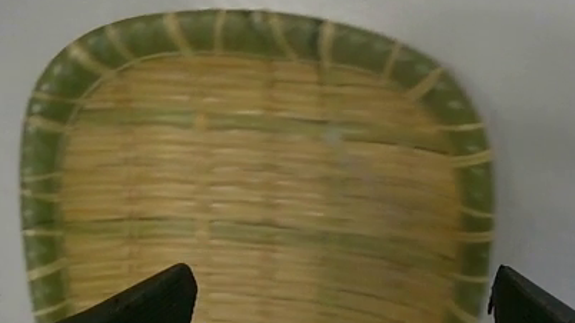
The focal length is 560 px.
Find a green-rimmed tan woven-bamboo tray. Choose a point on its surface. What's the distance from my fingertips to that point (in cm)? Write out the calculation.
Where the fingertips would meet: pixel (340, 275), depth ≈ 14.9 cm
Green-rimmed tan woven-bamboo tray: pixel (301, 157), depth ≈ 20.8 cm
Ahead = object depth - fingertip depth = 20.8 - 14.9 = 5.9 cm
Right of the fingertips ≈ -1.7 cm
Down from the fingertips ≈ -3.7 cm
Straight-line distance = √(ahead² + right² + down²) = √(5.9² + (-1.7)² + (-3.7)²) = 7.2 cm
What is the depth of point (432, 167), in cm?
19.9
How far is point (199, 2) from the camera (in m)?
0.215
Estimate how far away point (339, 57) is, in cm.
18.6
